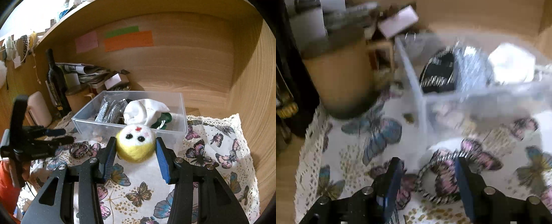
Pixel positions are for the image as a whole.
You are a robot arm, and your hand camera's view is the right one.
Looking at the zebra-striped hair scrunchie at pixel x=438, y=181 and the tan mug at pixel x=346, y=78, the camera sits closer to the zebra-striped hair scrunchie.
In this image, the depth of pixel x=424, y=168 is roughly 15.2 centimetres.
Measured from the camera, pixel x=307, y=149 is 16.7 centimetres away.
In the real scene, pixel x=388, y=195 and pixel x=541, y=168 are separated by 17.9 centimetres, point to point.
By my estimate, pixel x=388, y=195 is 7.4 centimetres from the camera.
Relative to the camera, pixel x=381, y=170 sits at a depth of 14.9 centimetres.
The depth at pixel x=321, y=47 is 14.3 centimetres.
